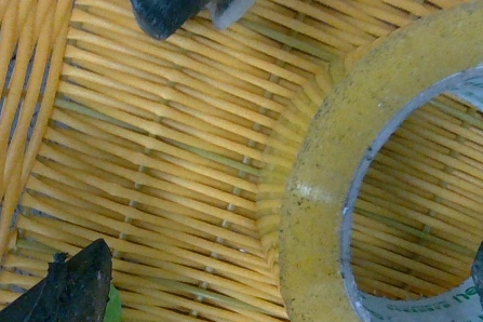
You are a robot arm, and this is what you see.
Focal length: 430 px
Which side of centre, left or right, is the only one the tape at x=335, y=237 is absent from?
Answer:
left
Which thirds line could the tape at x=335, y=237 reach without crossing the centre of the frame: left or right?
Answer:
right
